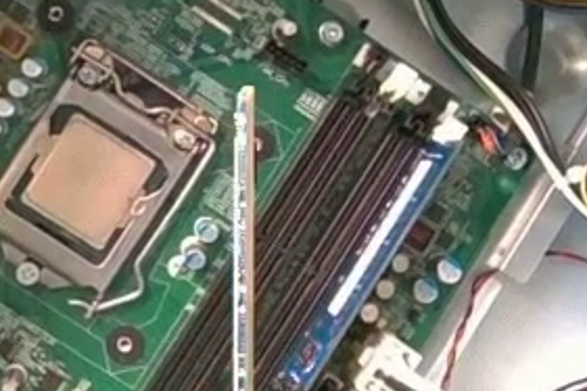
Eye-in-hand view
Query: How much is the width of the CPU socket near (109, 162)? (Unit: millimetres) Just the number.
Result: 50
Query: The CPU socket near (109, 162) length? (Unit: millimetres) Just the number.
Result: 70
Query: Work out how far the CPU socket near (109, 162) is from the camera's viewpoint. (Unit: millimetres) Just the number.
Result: 257
